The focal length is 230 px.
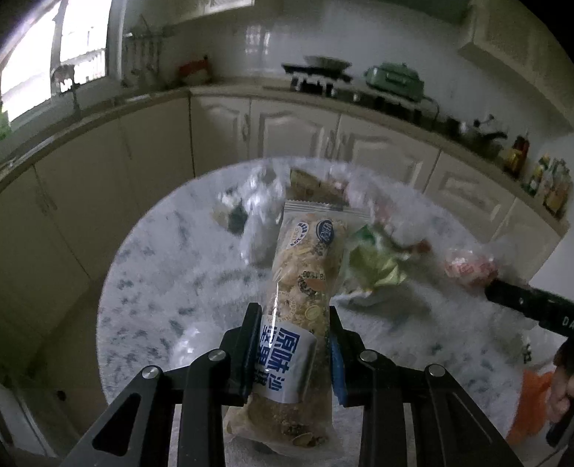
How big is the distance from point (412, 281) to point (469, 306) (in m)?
0.097

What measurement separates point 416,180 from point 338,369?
3.081 ft

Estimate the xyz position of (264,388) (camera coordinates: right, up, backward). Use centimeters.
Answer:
(-0.9, -5.8, -7.5)

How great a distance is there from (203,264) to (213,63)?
1904 millimetres

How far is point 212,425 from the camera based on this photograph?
0.144ft

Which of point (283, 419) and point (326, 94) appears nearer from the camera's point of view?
point (283, 419)

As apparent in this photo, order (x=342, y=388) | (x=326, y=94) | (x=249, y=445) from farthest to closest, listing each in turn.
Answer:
1. (x=326, y=94)
2. (x=249, y=445)
3. (x=342, y=388)

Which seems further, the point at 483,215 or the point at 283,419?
the point at 483,215

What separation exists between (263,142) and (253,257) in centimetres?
91.4

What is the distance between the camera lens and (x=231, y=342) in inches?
3.38

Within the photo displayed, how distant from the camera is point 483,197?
0.698 metres

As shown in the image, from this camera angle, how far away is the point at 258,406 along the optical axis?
0.073m

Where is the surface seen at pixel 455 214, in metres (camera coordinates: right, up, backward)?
(0.708, 0.095, -0.806)

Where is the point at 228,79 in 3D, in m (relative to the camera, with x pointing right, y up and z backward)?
(-0.454, 1.197, -1.500)

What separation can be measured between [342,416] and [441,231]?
0.346 m

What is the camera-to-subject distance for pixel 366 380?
0.066 metres

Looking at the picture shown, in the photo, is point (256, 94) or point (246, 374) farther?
point (256, 94)

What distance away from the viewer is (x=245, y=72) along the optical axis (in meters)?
1.418

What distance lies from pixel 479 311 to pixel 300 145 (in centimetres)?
91.8

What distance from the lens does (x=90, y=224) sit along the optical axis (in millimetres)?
784

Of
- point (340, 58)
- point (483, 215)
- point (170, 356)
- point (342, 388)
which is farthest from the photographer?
point (340, 58)

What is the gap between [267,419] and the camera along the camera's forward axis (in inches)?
2.74

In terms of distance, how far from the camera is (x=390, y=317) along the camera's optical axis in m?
0.219
